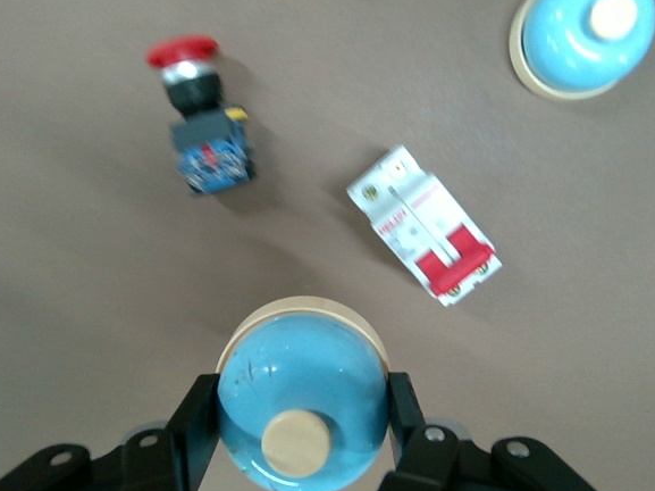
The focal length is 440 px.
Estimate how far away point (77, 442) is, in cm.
29.4
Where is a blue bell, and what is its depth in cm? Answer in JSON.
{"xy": [303, 414], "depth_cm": 12.7}
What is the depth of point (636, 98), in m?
0.237
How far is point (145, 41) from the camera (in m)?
0.247
